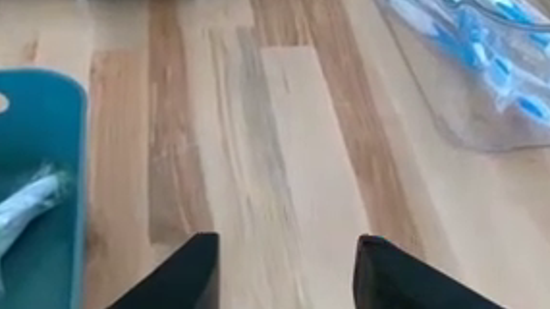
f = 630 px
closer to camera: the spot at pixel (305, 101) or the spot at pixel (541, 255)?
the spot at pixel (541, 255)
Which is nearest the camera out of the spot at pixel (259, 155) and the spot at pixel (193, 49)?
the spot at pixel (259, 155)
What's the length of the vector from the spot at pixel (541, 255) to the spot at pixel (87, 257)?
26.2 cm
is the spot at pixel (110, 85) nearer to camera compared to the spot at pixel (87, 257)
nope
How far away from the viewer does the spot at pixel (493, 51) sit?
46.0 cm
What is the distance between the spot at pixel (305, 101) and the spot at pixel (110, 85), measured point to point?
14.4 cm
